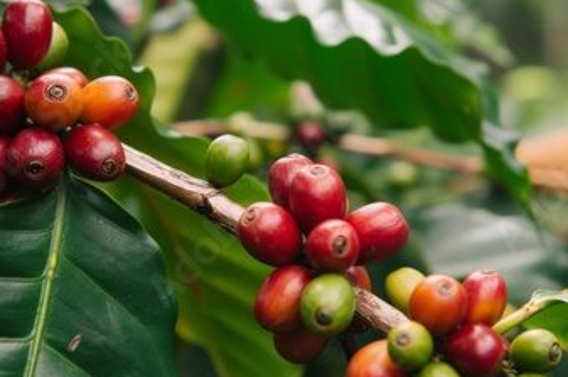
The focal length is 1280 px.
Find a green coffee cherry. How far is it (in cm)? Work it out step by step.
Location: (327, 303)
Endpoints: (321, 334), (336, 273)
Apparent size = √((336 − 321)² + (334 − 273)²) = 63 px
Physical size ≈ 1.2 cm
Distance from the camera = focal length × physical size ÷ apparent size = 1280 × 1.2 ÷ 63 = 24.4 cm
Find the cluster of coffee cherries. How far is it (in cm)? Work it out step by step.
Location: (314, 253)
Endpoints: (302, 362), (322, 164)
Apparent size = √((322 − 302)² + (362 − 164)²) = 199 px
Physical size ≈ 4.1 cm
Distance from the camera = focal length × physical size ÷ apparent size = 1280 × 4.1 ÷ 199 = 26.4 cm
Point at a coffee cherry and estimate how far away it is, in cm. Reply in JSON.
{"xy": [27, 31], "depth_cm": 28.7}
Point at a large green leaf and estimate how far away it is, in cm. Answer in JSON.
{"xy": [356, 56], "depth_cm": 36.2}
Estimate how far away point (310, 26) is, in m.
0.36
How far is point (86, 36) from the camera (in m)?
0.32
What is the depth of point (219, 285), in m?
0.34
